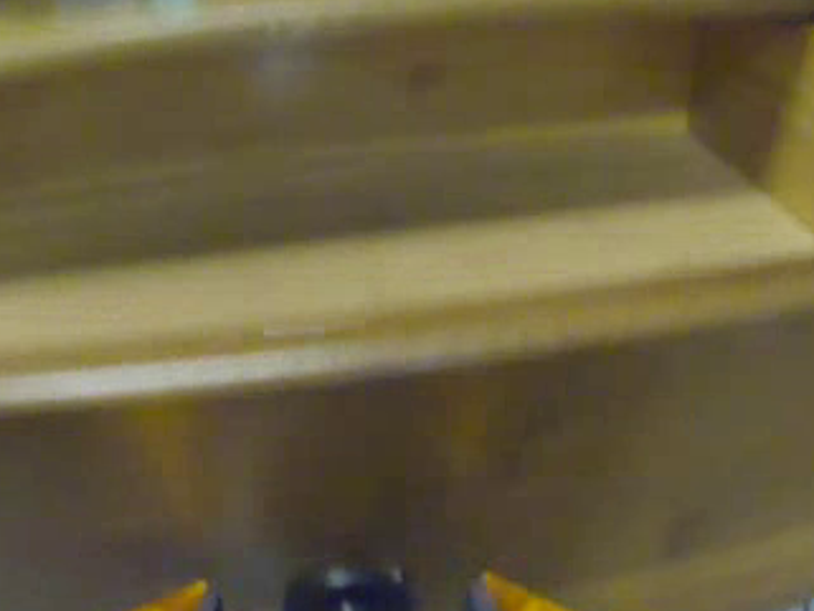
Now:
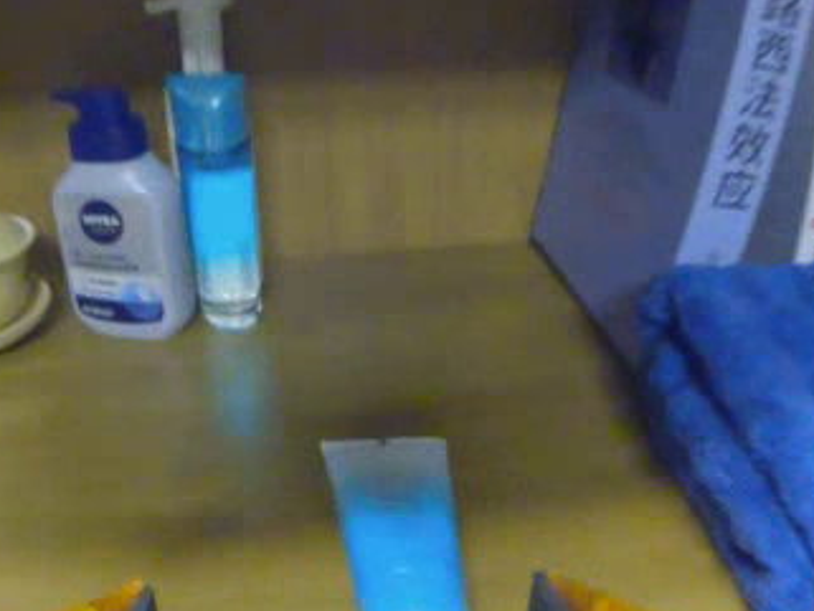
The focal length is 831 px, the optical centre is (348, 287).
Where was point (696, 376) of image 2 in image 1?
out of view
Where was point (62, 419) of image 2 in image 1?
[37, 2]
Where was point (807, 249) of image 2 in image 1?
out of view
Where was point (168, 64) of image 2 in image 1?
out of view
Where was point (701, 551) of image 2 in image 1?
out of view
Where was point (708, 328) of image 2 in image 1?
out of view
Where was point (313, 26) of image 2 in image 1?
out of view
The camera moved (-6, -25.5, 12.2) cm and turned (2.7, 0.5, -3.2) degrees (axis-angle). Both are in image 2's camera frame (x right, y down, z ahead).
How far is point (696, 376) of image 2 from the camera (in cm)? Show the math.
In image 1: out of view, so can't triangulate
Estimated depth ≈ 28.3 cm
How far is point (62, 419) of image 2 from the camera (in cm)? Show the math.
In image 1: (37, 2)
Lens distortion: too large to triangulate
Estimated depth ≈ 34.3 cm
